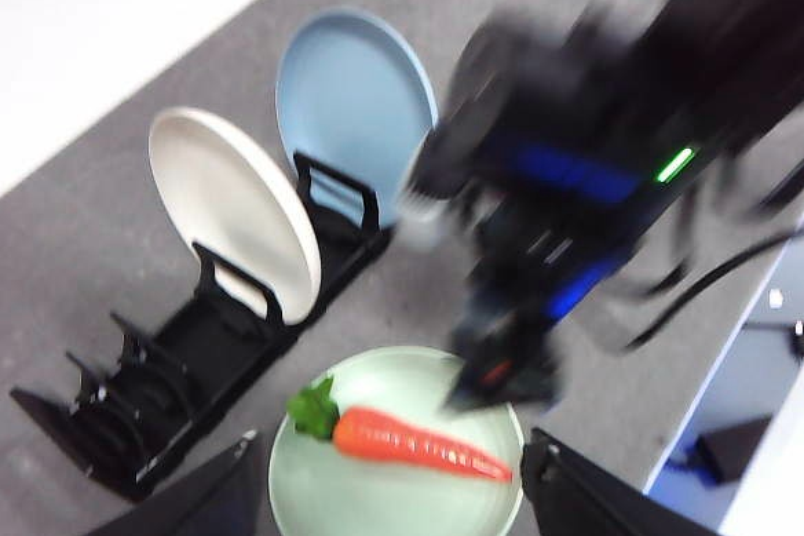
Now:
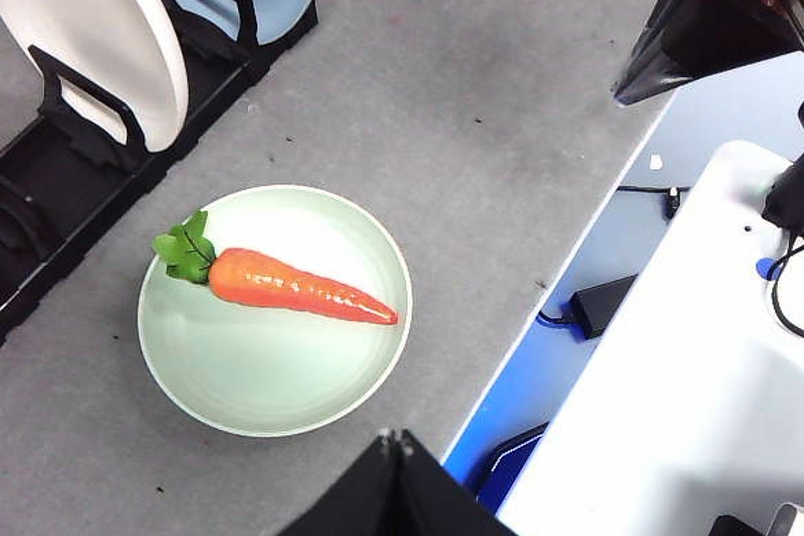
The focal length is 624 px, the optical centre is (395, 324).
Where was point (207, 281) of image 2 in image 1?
[331, 438]
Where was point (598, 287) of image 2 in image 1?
[727, 430]
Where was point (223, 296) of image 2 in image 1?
[346, 453]
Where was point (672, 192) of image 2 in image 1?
[797, 329]
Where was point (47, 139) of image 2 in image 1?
[200, 315]
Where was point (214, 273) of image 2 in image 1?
[337, 431]
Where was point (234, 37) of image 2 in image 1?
[359, 224]
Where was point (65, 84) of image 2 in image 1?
[218, 270]
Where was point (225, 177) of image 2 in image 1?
[348, 340]
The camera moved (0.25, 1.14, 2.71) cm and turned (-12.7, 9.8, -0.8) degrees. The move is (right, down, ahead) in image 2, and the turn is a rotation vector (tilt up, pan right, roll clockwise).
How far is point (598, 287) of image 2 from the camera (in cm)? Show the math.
Same point in image 1: (727, 430)
Lens distortion: small
Without the rotation = (727, 430) rotated by (12.7, -9.8, 0.8) degrees = (596, 291)
Parallax in y = 291 - 287 = 4 px, too small to triangulate
Estimated depth ≈ 129.5 cm
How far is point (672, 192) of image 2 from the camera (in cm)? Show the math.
Same point in image 1: (797, 329)
Lens distortion: small
Without the rotation = (797, 329) rotated by (12.7, -9.8, 0.8) degrees = (667, 199)
Parallax in y = 199 - 192 = 7 px, too small to triangulate
Estimated depth ≈ 141.6 cm
